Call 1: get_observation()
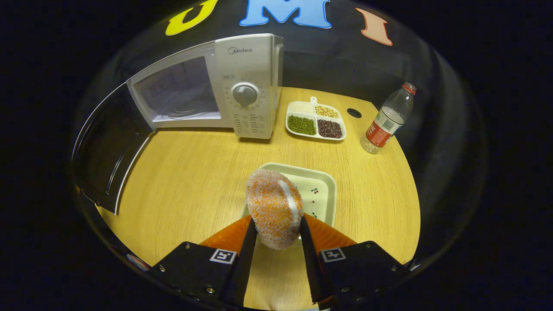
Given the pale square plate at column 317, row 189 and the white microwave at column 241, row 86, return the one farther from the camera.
The pale square plate.

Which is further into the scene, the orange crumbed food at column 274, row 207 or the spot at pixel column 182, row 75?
The spot at pixel column 182, row 75.

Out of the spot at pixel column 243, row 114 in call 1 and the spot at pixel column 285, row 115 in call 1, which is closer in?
The spot at pixel column 243, row 114 in call 1.

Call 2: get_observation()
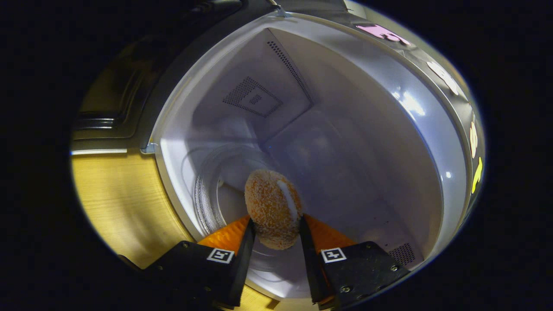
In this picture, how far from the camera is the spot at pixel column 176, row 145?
About 12.0cm.

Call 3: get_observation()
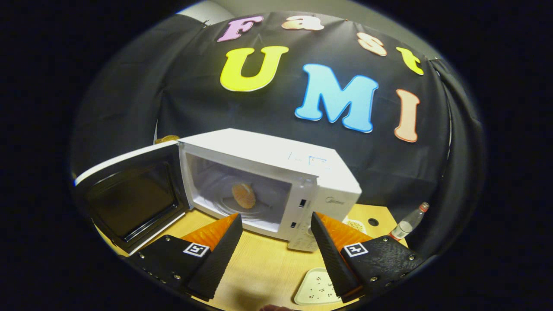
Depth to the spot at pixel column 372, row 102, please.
About 44.0cm.

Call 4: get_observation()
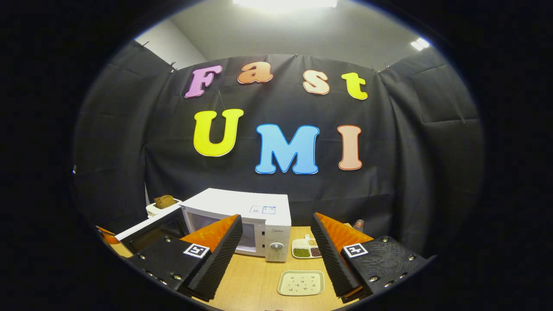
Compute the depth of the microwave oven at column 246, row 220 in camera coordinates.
About 39.6cm.

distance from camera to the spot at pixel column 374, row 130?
About 70.1cm.

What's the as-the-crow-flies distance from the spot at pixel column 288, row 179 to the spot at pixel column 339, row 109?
About 56.4cm.

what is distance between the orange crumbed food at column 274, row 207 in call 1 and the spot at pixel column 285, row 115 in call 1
About 32.1cm.

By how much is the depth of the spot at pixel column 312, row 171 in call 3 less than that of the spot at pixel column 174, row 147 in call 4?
46.3cm.

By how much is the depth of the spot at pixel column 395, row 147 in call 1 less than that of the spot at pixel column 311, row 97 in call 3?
17.0cm.

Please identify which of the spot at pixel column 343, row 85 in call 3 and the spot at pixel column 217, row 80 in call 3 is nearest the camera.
The spot at pixel column 343, row 85 in call 3.

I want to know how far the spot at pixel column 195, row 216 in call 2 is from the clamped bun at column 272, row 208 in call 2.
About 7.4cm.

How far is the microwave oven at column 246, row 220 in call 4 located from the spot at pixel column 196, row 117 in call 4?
About 72.9cm.

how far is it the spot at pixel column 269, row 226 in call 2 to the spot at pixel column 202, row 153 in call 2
About 11.8cm.

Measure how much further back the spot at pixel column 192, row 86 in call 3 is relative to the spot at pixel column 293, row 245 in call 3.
About 25.9cm.

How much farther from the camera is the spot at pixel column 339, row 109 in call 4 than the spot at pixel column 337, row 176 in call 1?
46.0cm.

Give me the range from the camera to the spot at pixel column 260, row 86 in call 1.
About 18.5cm.

